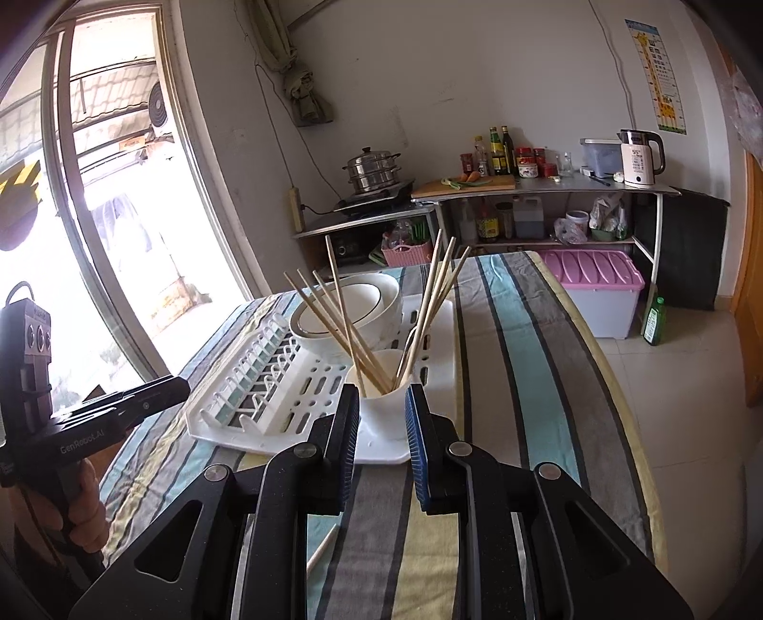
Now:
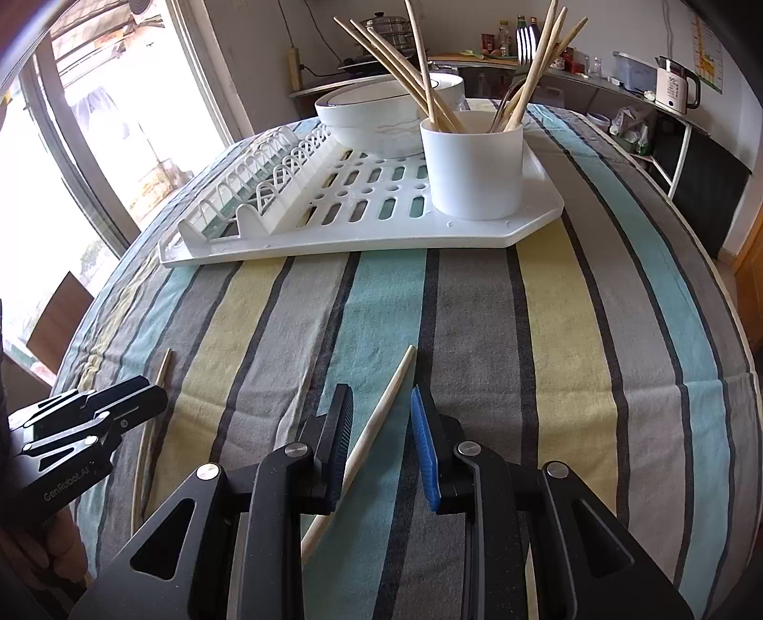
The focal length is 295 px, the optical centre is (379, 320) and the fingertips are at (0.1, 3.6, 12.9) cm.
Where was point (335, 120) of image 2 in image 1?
[302, 342]
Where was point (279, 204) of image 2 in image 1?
[268, 411]
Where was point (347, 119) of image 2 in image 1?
[311, 345]
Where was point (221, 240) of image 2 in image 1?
[231, 428]
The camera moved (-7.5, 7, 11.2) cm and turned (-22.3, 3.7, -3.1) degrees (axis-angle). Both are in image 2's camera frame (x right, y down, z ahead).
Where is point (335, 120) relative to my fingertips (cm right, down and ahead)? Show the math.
Match in image 1: (302, 342)
Lens distortion: too large to triangulate
Depth by eye ~ 21.8 cm
Right of the camera ~ -4.0 cm
Down from the camera ~ -18.0 cm
Offset = (right, down, depth) - fingertips = (-4.0, -18.0, 21.8) - (0.1, 3.6, 12.9) = (-4.1, -21.6, 8.9) cm
Between the fingers? no
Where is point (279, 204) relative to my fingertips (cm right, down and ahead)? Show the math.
Match in image 1: (268, 411)
Lens distortion: too large to triangulate
Depth by eye ~ 22.8 cm
Right of the camera ~ -8.6 cm
Down from the camera ~ -9.9 cm
Offset = (right, down, depth) - fingertips = (-8.6, -9.9, 22.8) - (0.1, 3.6, 12.9) = (-8.7, -13.5, 9.9) cm
Between the fingers? no
